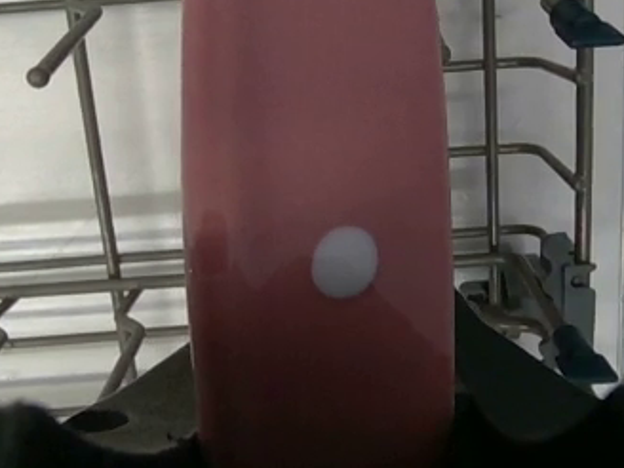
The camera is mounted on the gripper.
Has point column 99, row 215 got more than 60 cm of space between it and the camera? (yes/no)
no

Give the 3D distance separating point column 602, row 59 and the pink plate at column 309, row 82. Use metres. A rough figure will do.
~0.23 m

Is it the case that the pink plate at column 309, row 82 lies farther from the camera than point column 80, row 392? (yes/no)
no

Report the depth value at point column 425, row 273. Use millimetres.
Depth: 75 mm.

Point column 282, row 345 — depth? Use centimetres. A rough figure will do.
About 7 cm from the camera.

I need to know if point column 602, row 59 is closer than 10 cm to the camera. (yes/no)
no

